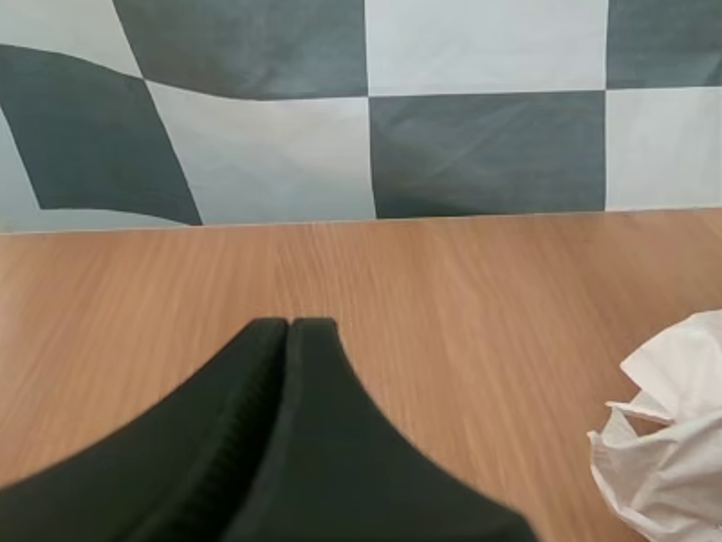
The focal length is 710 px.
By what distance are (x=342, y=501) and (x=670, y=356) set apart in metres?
0.234

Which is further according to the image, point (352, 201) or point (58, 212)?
point (58, 212)

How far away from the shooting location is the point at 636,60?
0.437m

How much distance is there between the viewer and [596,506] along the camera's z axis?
10.72 inches

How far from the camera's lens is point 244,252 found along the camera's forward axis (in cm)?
43.0

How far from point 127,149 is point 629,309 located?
13.00 inches

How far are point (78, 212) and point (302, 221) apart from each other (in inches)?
6.40

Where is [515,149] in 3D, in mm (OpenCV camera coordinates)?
(100, -80, 451)

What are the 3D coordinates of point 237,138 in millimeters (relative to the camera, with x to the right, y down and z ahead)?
(-80, -87, 453)

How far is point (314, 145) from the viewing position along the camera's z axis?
45.1 cm

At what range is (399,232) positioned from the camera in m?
0.444

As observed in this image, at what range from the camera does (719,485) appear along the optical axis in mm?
214

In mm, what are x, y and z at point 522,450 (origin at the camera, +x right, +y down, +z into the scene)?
(67, 74, 296)

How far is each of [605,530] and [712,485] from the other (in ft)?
0.198

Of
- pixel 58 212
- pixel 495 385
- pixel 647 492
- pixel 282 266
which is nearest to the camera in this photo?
pixel 647 492

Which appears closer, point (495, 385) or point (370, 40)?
point (495, 385)

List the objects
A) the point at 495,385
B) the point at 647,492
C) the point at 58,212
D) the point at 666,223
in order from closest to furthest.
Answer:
the point at 647,492, the point at 495,385, the point at 666,223, the point at 58,212

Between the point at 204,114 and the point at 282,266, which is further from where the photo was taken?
the point at 204,114

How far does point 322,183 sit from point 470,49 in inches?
5.05

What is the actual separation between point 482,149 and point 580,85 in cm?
7.4

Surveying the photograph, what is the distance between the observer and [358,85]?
1.428 ft

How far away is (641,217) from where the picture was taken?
453 millimetres

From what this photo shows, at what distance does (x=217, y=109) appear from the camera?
444 mm
